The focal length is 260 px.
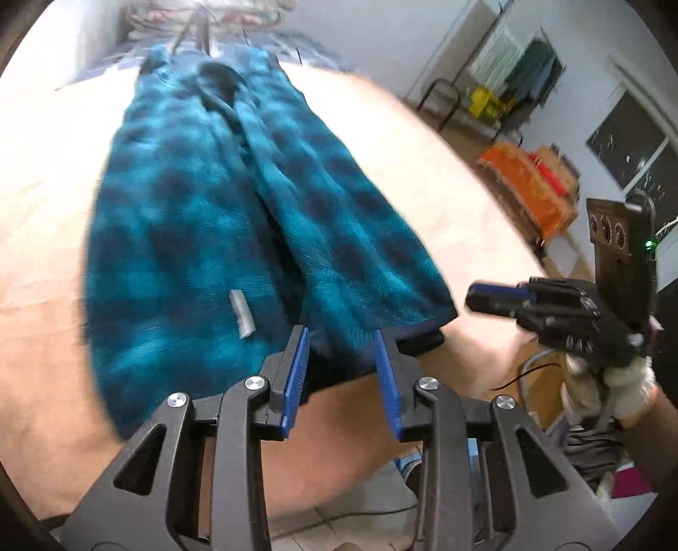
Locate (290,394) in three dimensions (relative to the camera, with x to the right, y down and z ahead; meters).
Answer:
(-0.016, 0.041, 0.079)

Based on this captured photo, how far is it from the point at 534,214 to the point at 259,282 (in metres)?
1.871

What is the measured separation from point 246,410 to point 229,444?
0.014 meters

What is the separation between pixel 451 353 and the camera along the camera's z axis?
240 millimetres

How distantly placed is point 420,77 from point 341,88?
6.501 ft

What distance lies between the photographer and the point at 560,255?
155.4 cm

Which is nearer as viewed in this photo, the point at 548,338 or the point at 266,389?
the point at 266,389

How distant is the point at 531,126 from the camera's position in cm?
230.1

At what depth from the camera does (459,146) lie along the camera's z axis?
1778mm

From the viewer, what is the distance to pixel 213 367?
13.4cm

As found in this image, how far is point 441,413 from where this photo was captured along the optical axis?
0.218 ft

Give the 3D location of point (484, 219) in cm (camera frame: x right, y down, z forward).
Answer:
(27.8, -9.8, 44.4)

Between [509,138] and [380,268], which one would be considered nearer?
[380,268]

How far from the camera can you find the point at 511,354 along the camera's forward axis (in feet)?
0.916

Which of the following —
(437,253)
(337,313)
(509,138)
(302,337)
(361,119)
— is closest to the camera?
(302,337)

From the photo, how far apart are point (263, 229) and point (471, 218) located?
1.260 feet

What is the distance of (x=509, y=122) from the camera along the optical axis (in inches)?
78.55
